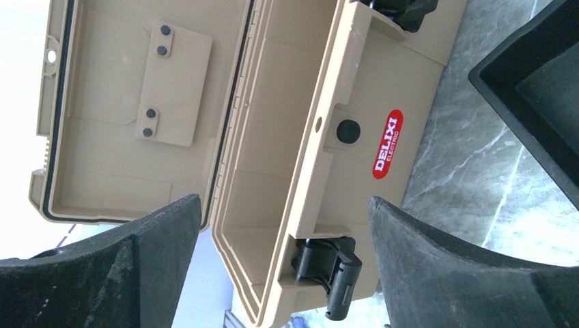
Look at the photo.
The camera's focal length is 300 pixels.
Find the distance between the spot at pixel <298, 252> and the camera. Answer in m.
0.293 meters
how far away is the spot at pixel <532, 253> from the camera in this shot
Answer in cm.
25.5 centimeters
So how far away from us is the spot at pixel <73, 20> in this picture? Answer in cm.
36.9 centimeters
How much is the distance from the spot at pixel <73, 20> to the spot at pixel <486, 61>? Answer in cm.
47.1 centimeters
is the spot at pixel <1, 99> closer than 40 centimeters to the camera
No
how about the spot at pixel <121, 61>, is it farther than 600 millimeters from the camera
No
